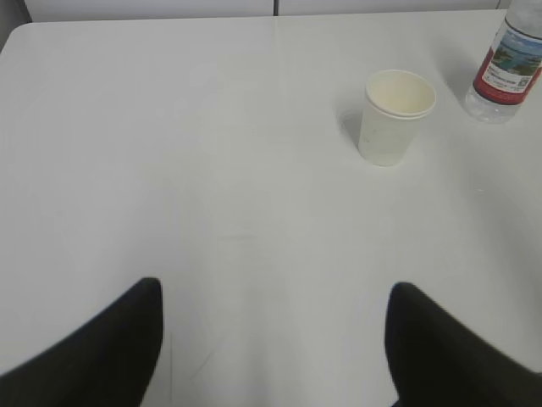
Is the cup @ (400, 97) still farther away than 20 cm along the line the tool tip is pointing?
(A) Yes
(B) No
(A) Yes
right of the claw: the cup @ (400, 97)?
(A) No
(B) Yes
(B) Yes
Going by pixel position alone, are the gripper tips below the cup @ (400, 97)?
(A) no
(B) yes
(B) yes
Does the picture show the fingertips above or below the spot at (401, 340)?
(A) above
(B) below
(A) above
